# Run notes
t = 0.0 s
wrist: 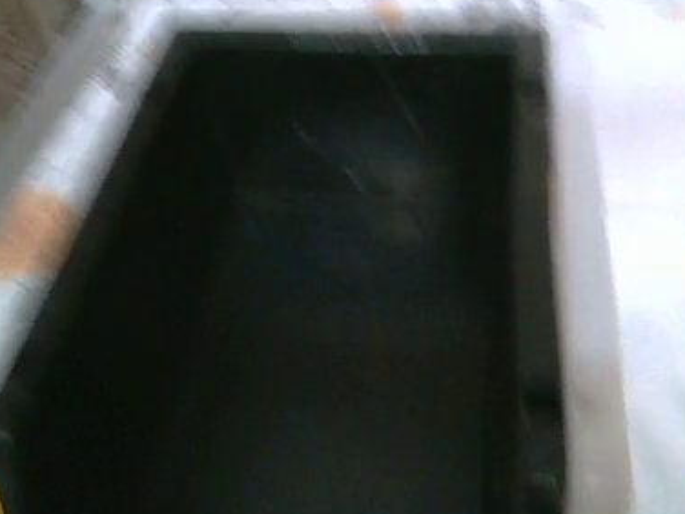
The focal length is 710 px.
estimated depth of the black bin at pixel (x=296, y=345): 240mm
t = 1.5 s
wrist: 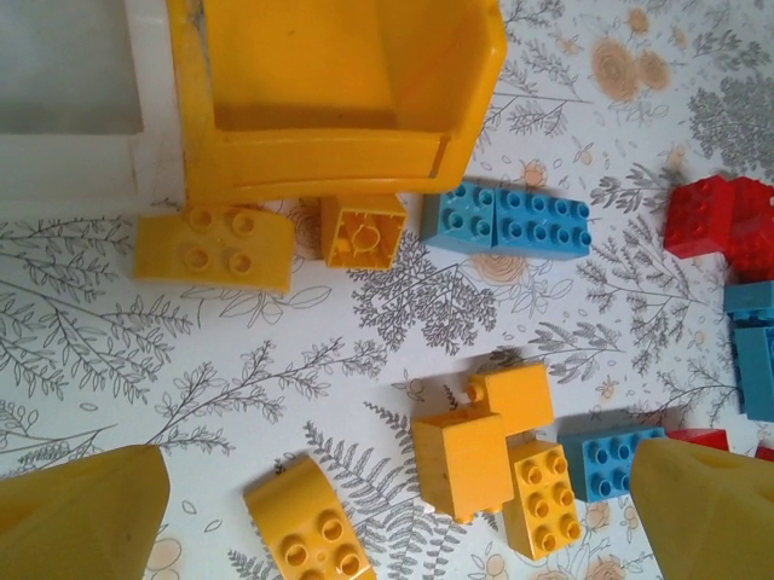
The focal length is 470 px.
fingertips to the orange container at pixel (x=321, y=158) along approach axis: 117mm
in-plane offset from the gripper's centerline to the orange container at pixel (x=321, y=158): left: 29mm / up: 38mm
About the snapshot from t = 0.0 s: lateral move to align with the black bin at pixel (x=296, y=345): left: 16mm
